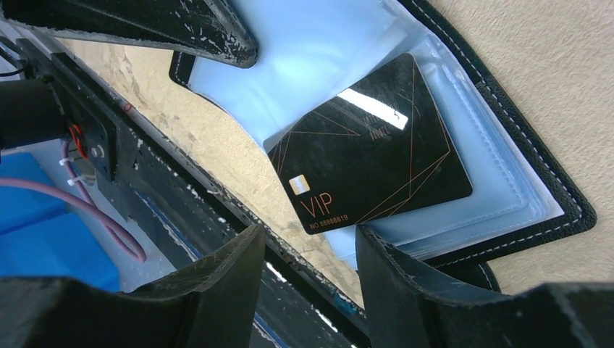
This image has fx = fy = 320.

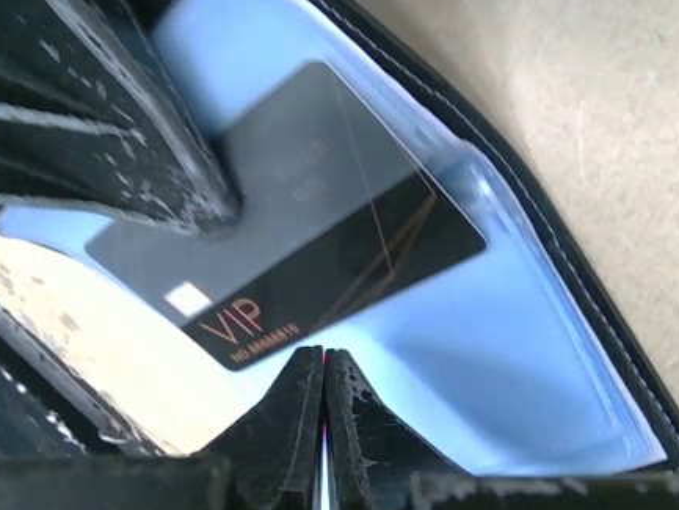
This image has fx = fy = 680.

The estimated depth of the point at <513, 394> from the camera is 0.153 metres.
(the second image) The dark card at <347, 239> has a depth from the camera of 0.147 metres.
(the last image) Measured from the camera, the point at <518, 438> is 0.156 metres away.
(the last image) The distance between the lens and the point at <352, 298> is 0.157 metres.
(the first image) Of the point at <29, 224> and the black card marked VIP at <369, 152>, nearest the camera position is the black card marked VIP at <369, 152>.
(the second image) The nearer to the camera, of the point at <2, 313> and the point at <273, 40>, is the point at <273, 40>.
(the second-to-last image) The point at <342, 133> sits 0.132 metres from the camera.
